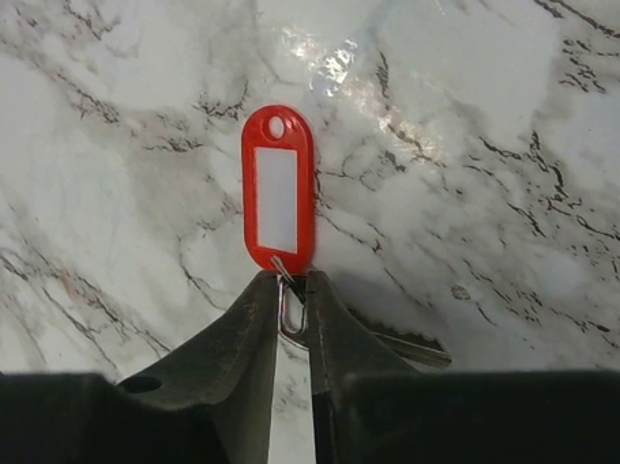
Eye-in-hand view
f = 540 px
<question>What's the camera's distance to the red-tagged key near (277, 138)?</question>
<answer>14.8 cm</answer>
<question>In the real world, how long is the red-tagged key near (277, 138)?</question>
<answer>4.3 cm</answer>
